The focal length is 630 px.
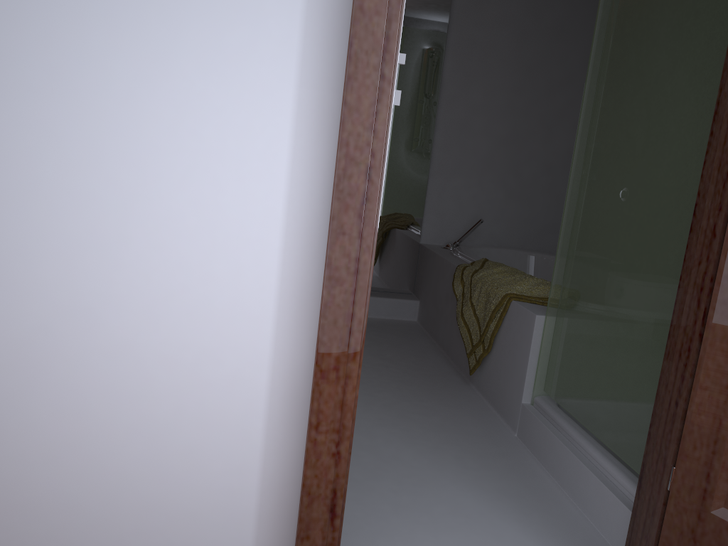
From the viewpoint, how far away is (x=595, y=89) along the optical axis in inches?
80.9

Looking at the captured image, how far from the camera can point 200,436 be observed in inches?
46.9

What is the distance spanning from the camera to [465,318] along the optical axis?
109 inches

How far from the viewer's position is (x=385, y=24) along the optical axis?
3.44 ft

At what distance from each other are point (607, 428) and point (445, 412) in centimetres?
72

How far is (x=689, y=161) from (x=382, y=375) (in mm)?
1584

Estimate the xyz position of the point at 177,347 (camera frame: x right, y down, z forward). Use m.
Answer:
(-0.34, 0.14, 1.15)

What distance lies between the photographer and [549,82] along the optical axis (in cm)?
384

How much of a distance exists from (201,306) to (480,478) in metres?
1.16

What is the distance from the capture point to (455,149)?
3839mm

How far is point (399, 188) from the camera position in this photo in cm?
381

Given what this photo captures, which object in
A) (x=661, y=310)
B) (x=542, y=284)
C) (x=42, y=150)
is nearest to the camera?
(x=42, y=150)

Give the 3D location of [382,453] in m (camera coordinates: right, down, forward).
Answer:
(0.06, 0.58, 2.01)

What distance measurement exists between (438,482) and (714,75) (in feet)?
4.27

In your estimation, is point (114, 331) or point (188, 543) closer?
point (114, 331)

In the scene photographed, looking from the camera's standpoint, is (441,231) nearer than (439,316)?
No

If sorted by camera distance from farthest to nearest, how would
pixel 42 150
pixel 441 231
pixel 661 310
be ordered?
pixel 441 231 → pixel 661 310 → pixel 42 150

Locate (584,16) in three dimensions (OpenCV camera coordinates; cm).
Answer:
(133, -154, 380)

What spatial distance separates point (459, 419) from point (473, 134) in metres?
2.05

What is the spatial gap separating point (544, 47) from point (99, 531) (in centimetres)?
357

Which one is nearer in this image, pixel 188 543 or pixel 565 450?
pixel 188 543

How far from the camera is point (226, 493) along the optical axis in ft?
4.00

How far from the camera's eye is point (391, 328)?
357 centimetres
